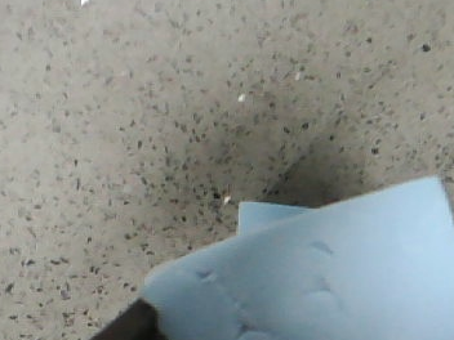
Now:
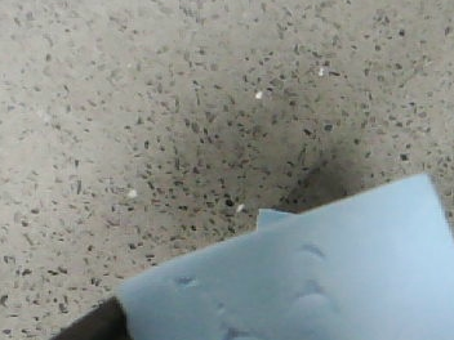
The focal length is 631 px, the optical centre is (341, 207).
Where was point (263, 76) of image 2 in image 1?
[245, 81]
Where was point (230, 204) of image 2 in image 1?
[217, 196]
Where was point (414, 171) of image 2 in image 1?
[383, 164]
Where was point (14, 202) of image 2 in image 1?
[19, 199]
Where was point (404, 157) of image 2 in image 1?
[375, 151]
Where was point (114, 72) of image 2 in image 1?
[108, 80]
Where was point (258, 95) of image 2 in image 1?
[241, 98]
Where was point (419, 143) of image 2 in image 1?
[388, 138]
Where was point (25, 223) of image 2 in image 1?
[28, 218]
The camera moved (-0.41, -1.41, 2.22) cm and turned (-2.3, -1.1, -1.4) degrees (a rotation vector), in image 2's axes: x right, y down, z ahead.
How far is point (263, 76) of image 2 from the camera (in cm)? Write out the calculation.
Same point in image 1: (245, 81)
Lens distortion: small
Without the rotation = (245, 81) rotated by (2.3, 1.1, 1.4) degrees = (260, 53)
Shift in y = 53 - 76 = -23 px
Pixels from centre = 53 - 207 = -154 px
Depth = (focal length * move down - pixels from centre * move ahead) / shift = (631 * (-1.41) - (-154) * 2.22) / (-23) = (-889.71 - (-341.88)) / (-23) = -547.83 / (-23) = 23.8 cm
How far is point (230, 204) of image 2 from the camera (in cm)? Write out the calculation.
Same point in image 1: (217, 196)
Lens distortion: small
Without the rotation = (217, 196) rotated by (2.3, 1.1, 1.4) degrees = (230, 168)
Shift in y = 168 - 204 = -36 px
Pixels from centre = 168 - 207 = -39 px
Depth = (focal length * move down - pixels from centre * move ahead) / shift = (631 * (-1.41) - (-39) * 2.22) / (-36) = (-889.71 - (-86.58)) / (-36) = -803.13 / (-36) = 22.3 cm
